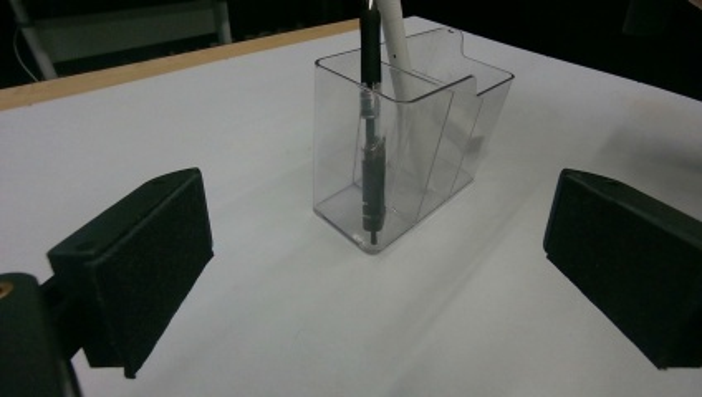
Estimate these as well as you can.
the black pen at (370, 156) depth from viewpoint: 18.2 cm
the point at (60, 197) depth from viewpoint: 23.7 cm
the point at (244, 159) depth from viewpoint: 28.6 cm
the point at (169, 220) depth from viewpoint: 7.4 cm
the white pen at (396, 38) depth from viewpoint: 21.2 cm
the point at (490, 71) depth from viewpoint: 24.0 cm
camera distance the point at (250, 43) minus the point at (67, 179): 29.7 cm
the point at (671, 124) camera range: 39.4 cm
